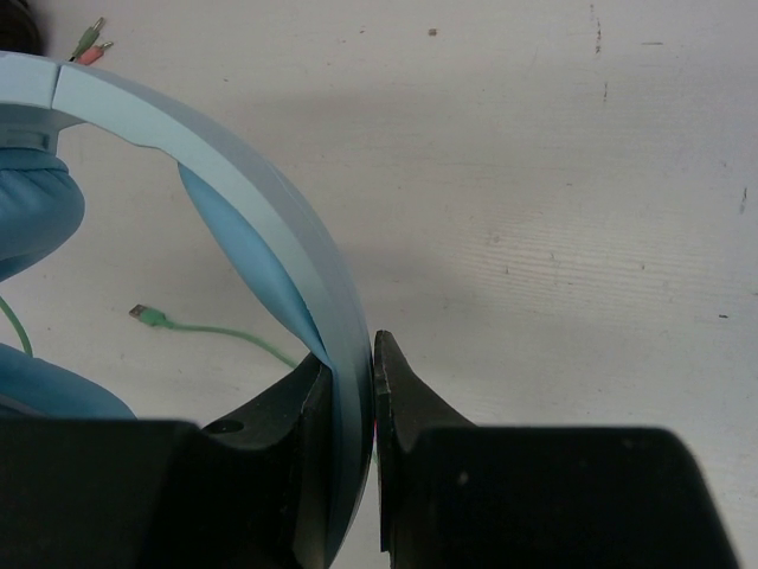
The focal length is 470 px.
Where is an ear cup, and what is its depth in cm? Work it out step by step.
Location: (40, 198)
Edge pixels: (42, 152), (42, 257)
Span in the image = 257 - 152 = 105 px
Real span ≈ 2.9 cm
Depth = focal length × real span / span in the image = 470 × 2.9 / 105 = 13.0 cm
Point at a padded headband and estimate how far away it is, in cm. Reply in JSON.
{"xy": [280, 248], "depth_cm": 10.0}
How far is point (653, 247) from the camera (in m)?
0.283
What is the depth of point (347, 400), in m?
0.109
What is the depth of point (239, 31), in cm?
38.6
